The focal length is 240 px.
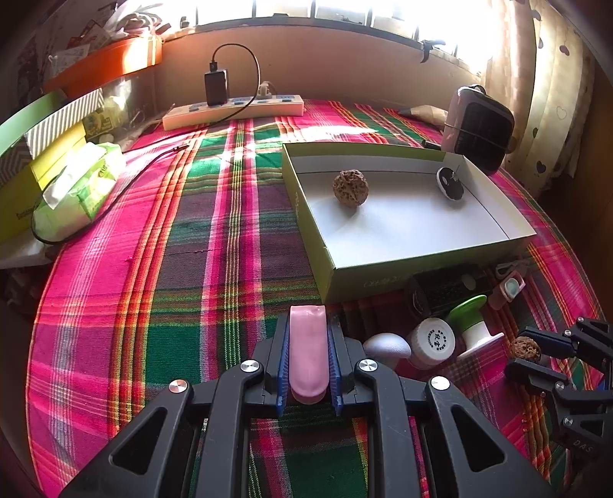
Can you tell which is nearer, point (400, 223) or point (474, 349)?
point (474, 349)

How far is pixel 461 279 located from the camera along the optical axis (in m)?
0.132

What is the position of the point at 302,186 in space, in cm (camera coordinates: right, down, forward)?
(-0.3, -6.8, 21.0)

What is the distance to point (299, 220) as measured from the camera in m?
0.165

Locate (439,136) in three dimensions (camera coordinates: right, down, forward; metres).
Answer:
(0.287, -0.268, 0.400)

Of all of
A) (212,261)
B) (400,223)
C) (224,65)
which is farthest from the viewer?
(224,65)

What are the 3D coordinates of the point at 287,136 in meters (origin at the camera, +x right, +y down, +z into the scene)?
(-0.026, -0.166, 0.286)

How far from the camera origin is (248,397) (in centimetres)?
6.7

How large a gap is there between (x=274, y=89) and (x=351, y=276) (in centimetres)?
55.3

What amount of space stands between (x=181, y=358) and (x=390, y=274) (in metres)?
0.128

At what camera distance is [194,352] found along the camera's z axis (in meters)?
0.115

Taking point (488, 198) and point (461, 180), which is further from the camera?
point (461, 180)

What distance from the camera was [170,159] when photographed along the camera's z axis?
0.242 metres

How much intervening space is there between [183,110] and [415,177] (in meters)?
0.404

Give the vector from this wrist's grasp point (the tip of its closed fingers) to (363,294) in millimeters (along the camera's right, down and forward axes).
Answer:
(34, -15, 7)

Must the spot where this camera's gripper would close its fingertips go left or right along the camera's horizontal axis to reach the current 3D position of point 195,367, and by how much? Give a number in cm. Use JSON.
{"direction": "left", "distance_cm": 6.1}

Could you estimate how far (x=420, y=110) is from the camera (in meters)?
0.423

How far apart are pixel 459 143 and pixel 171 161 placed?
0.399m

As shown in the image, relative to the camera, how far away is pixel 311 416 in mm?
100

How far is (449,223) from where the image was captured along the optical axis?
0.653 ft

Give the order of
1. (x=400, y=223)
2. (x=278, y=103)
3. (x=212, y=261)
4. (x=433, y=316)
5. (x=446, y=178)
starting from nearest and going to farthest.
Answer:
1. (x=433, y=316)
2. (x=212, y=261)
3. (x=400, y=223)
4. (x=446, y=178)
5. (x=278, y=103)

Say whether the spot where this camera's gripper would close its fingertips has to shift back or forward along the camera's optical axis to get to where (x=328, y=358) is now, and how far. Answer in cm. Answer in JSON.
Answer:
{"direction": "back", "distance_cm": 3.3}

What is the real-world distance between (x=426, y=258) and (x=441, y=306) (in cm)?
2.9

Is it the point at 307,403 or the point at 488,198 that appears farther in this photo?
the point at 488,198

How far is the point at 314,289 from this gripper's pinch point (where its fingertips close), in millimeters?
23

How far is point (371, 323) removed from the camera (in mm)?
134

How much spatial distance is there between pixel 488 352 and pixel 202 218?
0.800ft
